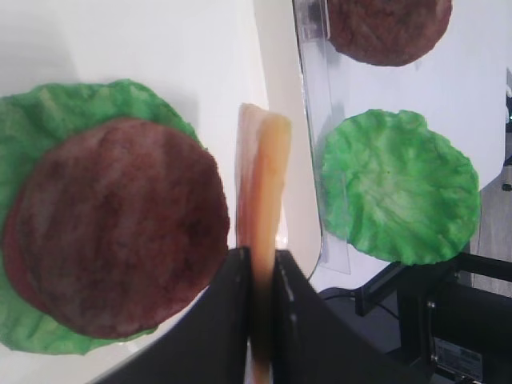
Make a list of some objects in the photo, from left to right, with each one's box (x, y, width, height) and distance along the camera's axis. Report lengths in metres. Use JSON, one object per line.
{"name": "green lettuce leaf", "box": [0, 80, 198, 274], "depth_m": 0.152}
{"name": "white tray", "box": [0, 0, 320, 384], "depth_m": 0.223}
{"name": "brown burger patty", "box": [17, 118, 212, 220], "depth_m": 0.156}
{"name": "white tray", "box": [298, 0, 214, 290], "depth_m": 0.458}
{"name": "green lettuce leaf", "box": [321, 110, 159, 155], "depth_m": 0.283}
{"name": "brown burger patty", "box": [328, 0, 124, 66], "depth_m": 0.244}

